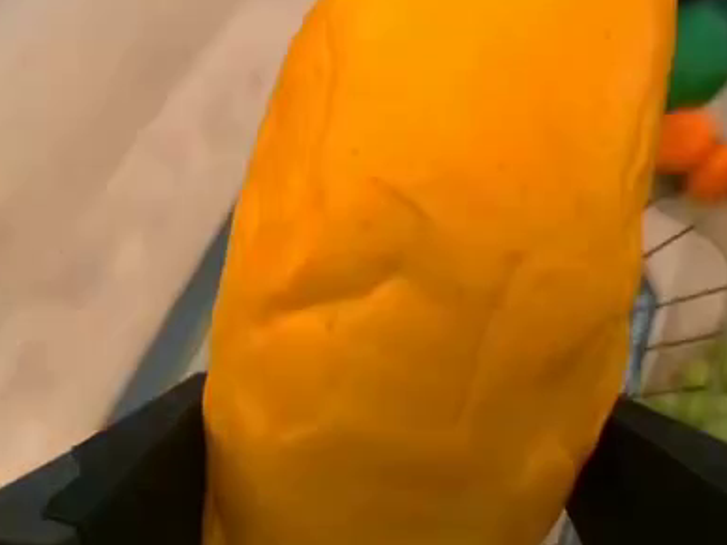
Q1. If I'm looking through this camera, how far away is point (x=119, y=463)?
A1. 2.6 in

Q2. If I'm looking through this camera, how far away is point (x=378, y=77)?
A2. 2.6 in

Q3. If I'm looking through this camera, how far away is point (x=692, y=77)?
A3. 18.7 in

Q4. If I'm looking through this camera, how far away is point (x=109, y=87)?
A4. 15.6 in

